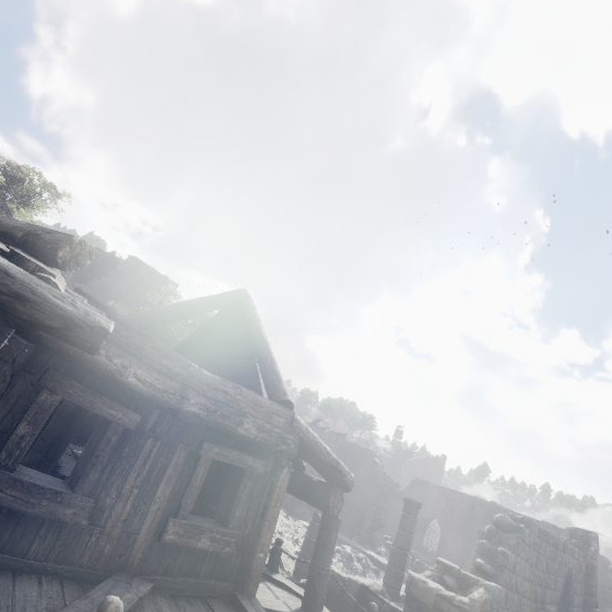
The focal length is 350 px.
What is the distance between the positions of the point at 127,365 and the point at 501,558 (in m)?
10.1

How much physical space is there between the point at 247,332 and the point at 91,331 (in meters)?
7.07

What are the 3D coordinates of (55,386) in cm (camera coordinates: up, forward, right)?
(-103, 460, -319)

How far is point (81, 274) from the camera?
2784 cm

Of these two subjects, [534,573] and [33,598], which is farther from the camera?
[534,573]

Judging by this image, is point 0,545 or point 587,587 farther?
point 587,587

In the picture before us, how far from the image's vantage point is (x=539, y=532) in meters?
10.8

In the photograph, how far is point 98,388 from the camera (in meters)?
4.99

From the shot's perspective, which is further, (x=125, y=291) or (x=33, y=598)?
(x=125, y=291)

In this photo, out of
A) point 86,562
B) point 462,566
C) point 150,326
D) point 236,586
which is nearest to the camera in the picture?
point 86,562

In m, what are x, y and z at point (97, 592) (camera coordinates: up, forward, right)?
(-3.35, 4.21, -2.42)

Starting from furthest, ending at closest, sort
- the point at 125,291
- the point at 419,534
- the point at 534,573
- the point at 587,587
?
the point at 419,534 > the point at 125,291 > the point at 587,587 > the point at 534,573

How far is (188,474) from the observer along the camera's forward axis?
5576mm

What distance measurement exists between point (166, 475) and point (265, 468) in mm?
1699

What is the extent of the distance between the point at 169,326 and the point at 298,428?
48.7ft

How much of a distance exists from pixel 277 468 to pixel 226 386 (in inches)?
74.1

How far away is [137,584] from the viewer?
4686 mm

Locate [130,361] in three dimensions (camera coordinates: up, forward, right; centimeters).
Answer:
(-80, 517, -252)

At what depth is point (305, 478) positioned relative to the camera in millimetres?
8414

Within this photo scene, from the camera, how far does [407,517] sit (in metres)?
11.2

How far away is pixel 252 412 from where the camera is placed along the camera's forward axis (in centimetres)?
640

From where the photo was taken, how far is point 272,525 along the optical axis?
629cm

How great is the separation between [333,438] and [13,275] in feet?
109
